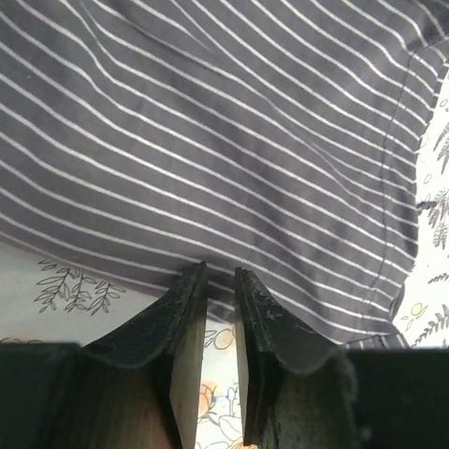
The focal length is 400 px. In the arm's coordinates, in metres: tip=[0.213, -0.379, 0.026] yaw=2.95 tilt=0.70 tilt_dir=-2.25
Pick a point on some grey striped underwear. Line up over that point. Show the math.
Grey striped underwear: pixel (151, 136)
Where the gripper would land: (215, 273)
Gap right in the picture ≈ -0.022 m
Gap up in the picture ≈ 0.052 m
Picture right, in the arm's axes = (cos(yaw), sin(yaw)) = (cos(2.95), sin(2.95)) = (-0.982, 0.190)
Picture up, in the arm's axes = (-sin(yaw), cos(yaw)) = (-0.190, -0.982)
Move = gap right × picture right + gap up × picture up = -0.022 × (-0.982, 0.190) + 0.052 × (-0.190, -0.982) = (0.012, -0.055) m
New position = tip + move = (0.213, -0.379) + (0.012, -0.055) = (0.225, -0.434) m
Length of the move = √(0.012² + (-0.055)²) = 0.056 m
Lined up before the move (within 0.02 m)? 0.056 ≥ 0.02, so no
